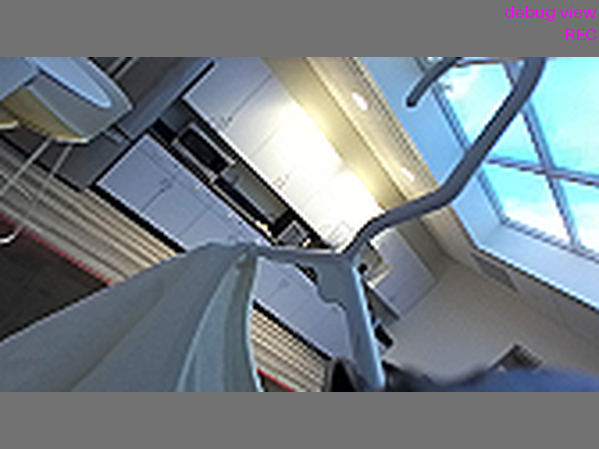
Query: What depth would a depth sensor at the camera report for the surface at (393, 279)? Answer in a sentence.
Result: Seen from the camera, the surface at (393, 279) lies at a depth of 574 cm.
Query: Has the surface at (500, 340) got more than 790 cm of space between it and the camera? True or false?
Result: False.
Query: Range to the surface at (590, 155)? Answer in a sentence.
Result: Looking through the camera, the surface at (590, 155) is about 327 cm away.
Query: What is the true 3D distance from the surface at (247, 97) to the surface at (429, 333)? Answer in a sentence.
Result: The straight-line distance between the surface at (247, 97) and the surface at (429, 333) is 474 cm.
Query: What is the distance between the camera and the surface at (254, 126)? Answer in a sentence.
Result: Looking through the camera, the surface at (254, 126) is about 464 cm away.
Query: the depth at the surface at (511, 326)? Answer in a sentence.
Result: The distance between the lens and the surface at (511, 326) is 484 cm.
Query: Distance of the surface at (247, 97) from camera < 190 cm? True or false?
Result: False.
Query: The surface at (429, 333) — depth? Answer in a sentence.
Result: The z-distance from the camera to the surface at (429, 333) is 538 cm.
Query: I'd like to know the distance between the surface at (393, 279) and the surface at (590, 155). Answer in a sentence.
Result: Taking depth into account, the surface at (393, 279) and the surface at (590, 155) are 323 cm apart.
